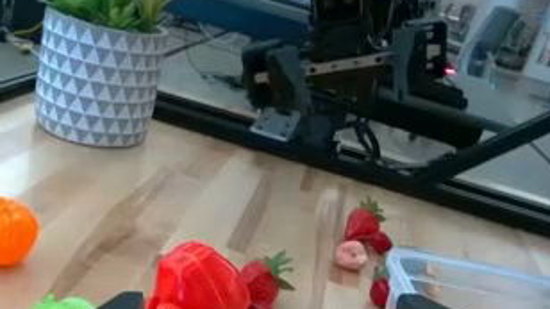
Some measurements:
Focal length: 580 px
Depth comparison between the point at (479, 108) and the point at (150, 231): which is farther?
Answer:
point at (479, 108)
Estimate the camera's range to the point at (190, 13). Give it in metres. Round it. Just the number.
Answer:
1.19
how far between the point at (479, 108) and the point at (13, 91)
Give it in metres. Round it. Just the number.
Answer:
0.86
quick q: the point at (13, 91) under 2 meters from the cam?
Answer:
yes
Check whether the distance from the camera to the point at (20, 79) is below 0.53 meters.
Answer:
no
